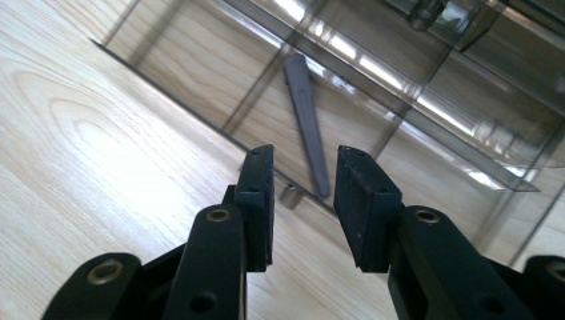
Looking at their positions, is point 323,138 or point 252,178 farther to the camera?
point 323,138

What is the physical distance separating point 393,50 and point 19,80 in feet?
0.742

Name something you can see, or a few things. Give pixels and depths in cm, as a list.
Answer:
- grey tapered strip (307, 120): 16.2 cm
- small knob (291, 195): 16.1 cm

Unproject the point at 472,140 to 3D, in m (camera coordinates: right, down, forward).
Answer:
(0.106, -0.011, 0.160)

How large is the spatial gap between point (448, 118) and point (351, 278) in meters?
0.104

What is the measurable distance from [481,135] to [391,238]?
0.124 meters

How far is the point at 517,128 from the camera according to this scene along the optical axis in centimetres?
15.9

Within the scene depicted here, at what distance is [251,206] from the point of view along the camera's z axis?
7.3 cm

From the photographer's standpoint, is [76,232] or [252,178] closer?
[252,178]

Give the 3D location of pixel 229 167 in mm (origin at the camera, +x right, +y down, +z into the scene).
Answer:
(-30, 4, 165)

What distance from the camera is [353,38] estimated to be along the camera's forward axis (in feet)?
0.554

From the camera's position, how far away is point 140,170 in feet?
0.548

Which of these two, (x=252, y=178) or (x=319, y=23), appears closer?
(x=252, y=178)

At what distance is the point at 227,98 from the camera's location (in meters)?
0.169

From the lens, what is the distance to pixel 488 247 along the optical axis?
0.505 feet

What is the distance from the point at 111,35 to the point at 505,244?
257 mm

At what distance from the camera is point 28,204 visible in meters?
0.167

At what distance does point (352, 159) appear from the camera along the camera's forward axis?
90 mm
